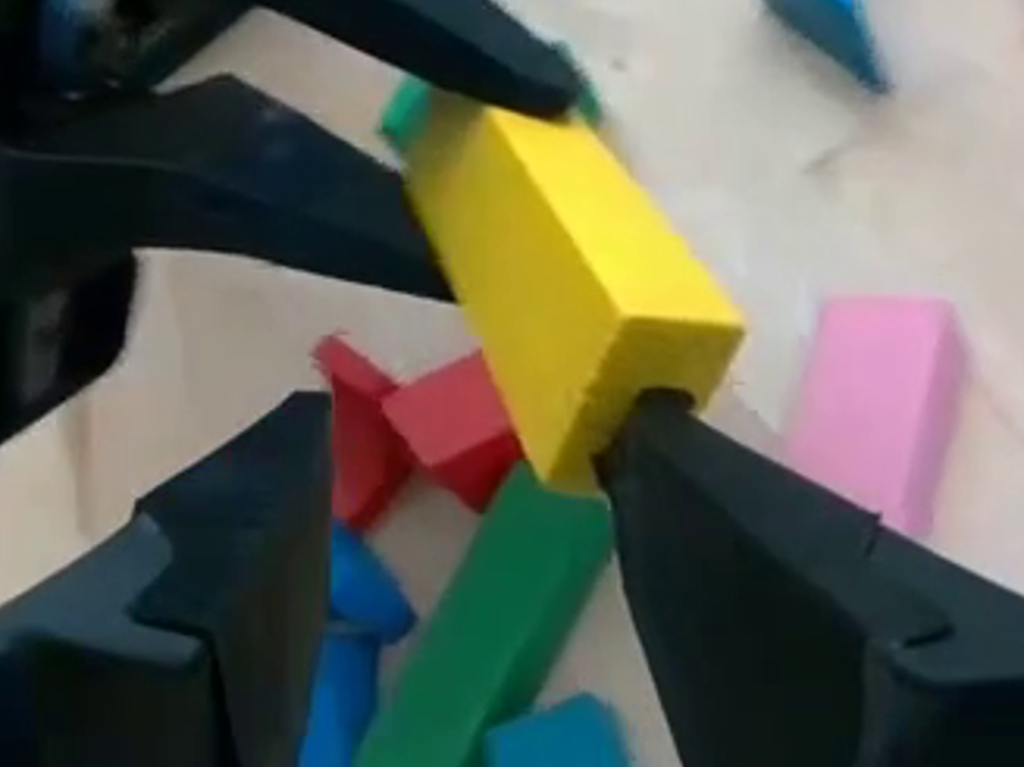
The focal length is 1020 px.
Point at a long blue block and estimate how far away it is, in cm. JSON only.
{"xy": [364, 593], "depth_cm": 22.6}
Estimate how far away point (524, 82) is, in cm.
13.3
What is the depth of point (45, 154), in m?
0.15
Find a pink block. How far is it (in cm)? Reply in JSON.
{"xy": [887, 367], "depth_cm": 19.5}
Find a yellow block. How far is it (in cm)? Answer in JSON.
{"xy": [602, 314], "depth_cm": 10.1}
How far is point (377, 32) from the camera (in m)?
0.14
